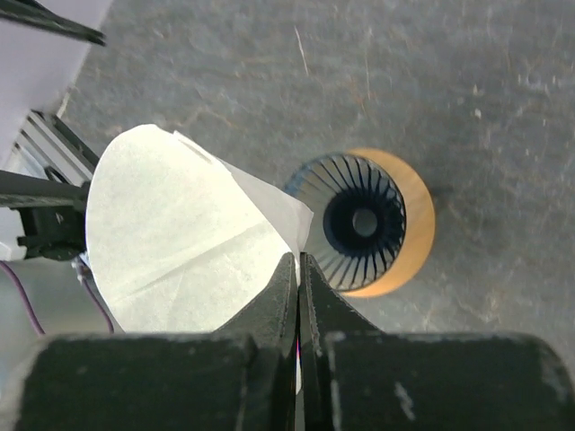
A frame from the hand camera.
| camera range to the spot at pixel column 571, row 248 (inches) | 14.3 |
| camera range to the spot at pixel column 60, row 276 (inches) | 27.2 |
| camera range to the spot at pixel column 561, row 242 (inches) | 14.5 |
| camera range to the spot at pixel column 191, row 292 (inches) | 6.4 |
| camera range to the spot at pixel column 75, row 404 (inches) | 1.2 |
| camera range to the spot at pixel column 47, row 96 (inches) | 29.1 |
